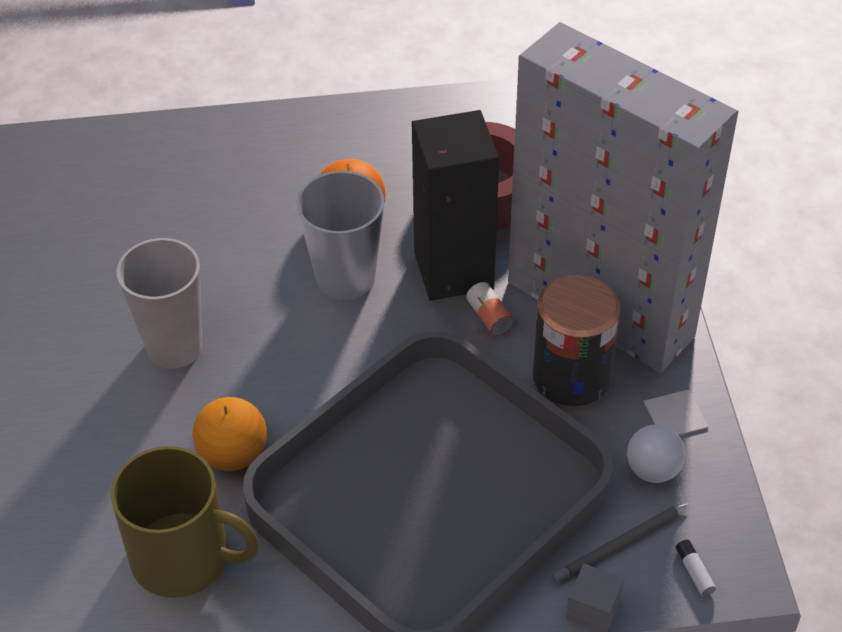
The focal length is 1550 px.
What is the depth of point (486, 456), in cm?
141.6
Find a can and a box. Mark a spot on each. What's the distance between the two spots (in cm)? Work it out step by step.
Can: at (575, 340), depth ≈ 137.7 cm
Box: at (617, 185), depth ≈ 135.4 cm
Difference across the image ≈ 13.9 cm
Depth difference = 137.7 - 135.4 = 2.3 cm
Straight-line distance = √(difference across the image² + depth difference²) = √(13.9² + 2.3²) = 14.1 cm
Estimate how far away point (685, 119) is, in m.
1.280
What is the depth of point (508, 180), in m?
1.584
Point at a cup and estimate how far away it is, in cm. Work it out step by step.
Pixel: (169, 314)
Edge pixels: (157, 238), (161, 366)
Apparent size = √((161 - 157)² + (366 - 238)²) = 128 px
Real size ≈ 12.6 cm
Depth = focal length × real size / apparent size = 1550 × 12.6 / 128 = 152.6 cm
